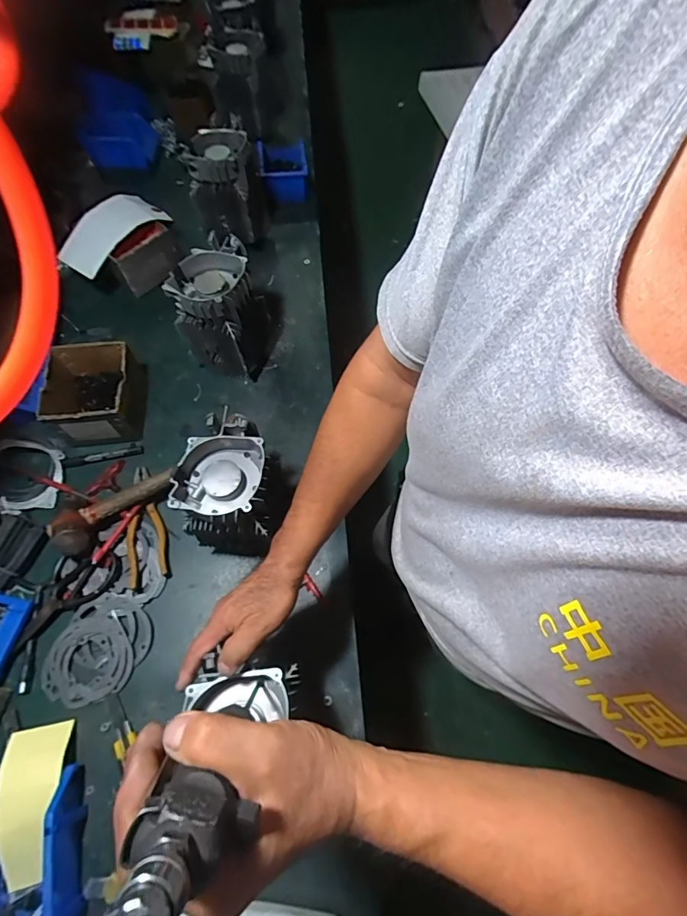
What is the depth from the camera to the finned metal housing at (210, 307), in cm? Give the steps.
Opposite edges: (198, 248), (253, 381)
True size across the line of sight ≈ 26.9 cm
Size in pixels = √((253 - 198)² + (381 - 248)²) = 144 px
Focal length ≈ 430 px
Depth = focal length × true size / size in pixels = 430 × 26.9 / 144 = 80.3 cm
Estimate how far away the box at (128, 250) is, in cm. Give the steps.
Opposite edges: (80, 218), (172, 271)
True size across the line of sight ≈ 23.1 cm
Size in pixels = √((172 - 80)² + (271 - 218)²) = 106 px
Depth = focal length × true size / size in pixels = 430 × 23.1 / 106 = 93.7 cm
